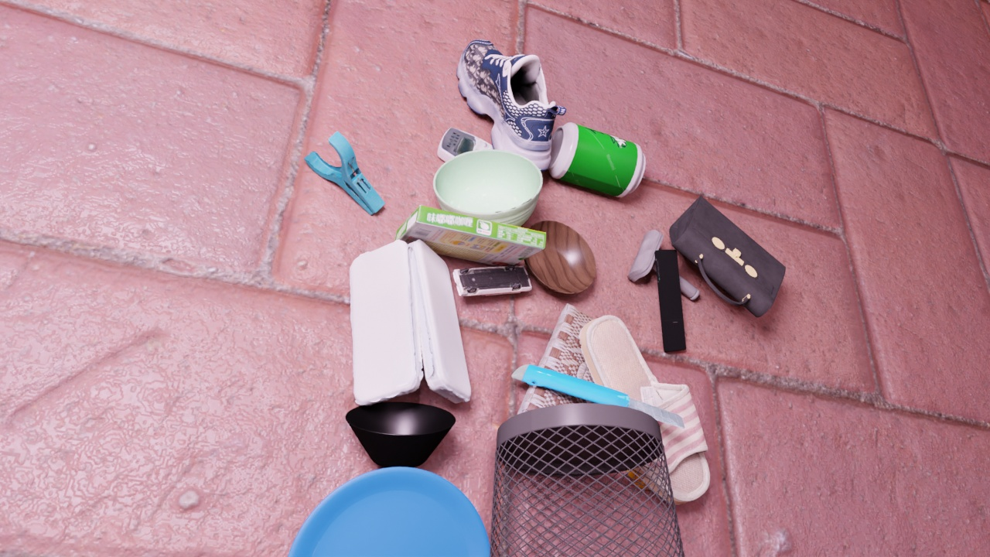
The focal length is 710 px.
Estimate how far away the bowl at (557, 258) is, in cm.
102.1
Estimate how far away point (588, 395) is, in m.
0.875
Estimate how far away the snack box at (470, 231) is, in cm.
92.8
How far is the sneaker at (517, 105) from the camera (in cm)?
106.7
